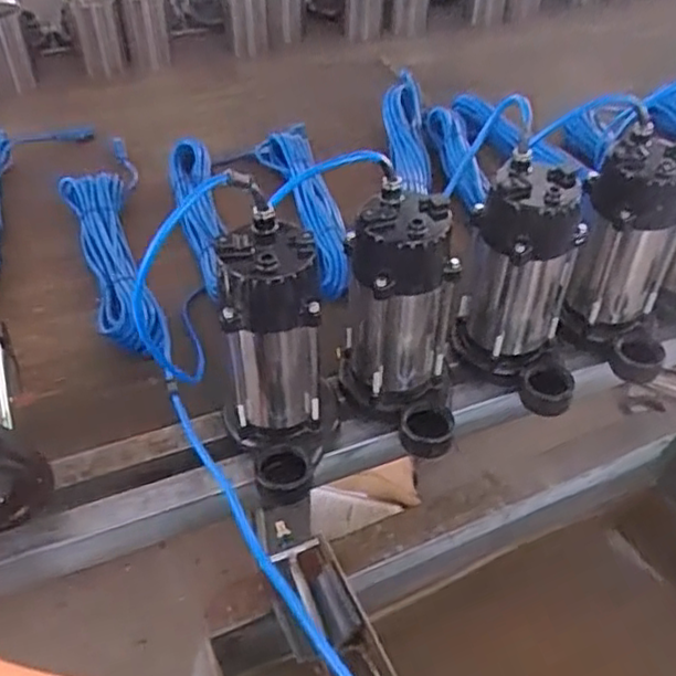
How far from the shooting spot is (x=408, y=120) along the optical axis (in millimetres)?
1151

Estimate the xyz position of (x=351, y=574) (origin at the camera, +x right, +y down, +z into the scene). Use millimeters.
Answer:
(13, 218, 665)

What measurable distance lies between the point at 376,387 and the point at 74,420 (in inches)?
12.91

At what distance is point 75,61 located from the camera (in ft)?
4.318

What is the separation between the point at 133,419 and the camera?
78.6 centimetres

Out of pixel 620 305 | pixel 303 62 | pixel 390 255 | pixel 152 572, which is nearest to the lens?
pixel 390 255

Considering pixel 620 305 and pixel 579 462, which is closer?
pixel 579 462

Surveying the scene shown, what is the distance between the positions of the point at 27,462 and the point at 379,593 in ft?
1.167

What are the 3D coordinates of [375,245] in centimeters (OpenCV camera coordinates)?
(3.3, -8.2, 64.3)

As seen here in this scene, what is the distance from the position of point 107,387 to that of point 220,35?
877 mm

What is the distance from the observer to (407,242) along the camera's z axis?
63.6 centimetres

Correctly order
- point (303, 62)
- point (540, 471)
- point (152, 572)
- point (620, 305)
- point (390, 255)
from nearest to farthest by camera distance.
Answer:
point (390, 255) → point (540, 471) → point (620, 305) → point (303, 62) → point (152, 572)

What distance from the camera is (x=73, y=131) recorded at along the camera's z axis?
3.747ft

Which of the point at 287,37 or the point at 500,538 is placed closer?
the point at 500,538

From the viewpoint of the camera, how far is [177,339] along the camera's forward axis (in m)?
0.881

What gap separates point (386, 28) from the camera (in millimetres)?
1434

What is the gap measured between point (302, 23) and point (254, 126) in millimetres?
267

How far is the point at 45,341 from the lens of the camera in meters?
0.870

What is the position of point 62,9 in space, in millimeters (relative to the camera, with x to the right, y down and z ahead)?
(-516, -615, 1352)

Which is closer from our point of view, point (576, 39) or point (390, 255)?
point (390, 255)

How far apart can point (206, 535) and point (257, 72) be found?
934 mm

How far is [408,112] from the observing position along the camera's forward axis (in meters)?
1.152

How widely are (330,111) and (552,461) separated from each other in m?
0.909
